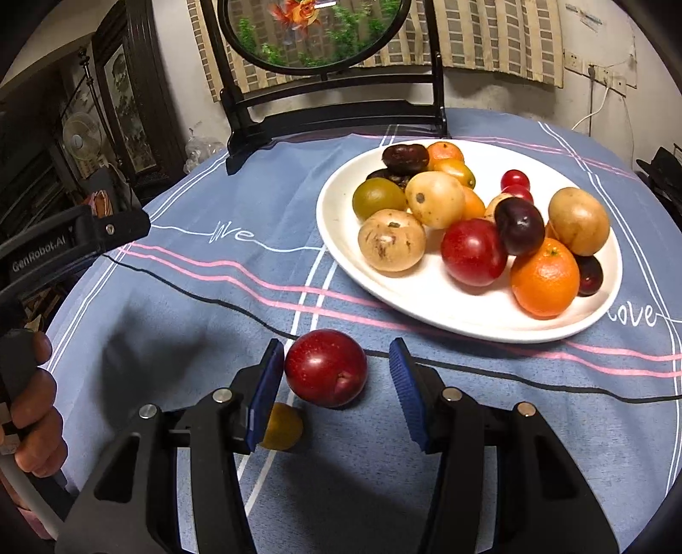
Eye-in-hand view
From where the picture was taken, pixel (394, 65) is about 0.642 meters away.
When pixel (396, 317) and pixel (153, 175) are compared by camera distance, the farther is pixel (153, 175).
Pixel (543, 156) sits 0.250 meters from the camera.
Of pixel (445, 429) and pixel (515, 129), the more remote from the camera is pixel (515, 129).
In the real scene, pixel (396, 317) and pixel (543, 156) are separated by 0.331 meters, point to point.
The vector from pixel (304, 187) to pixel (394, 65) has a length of 0.748 meters.
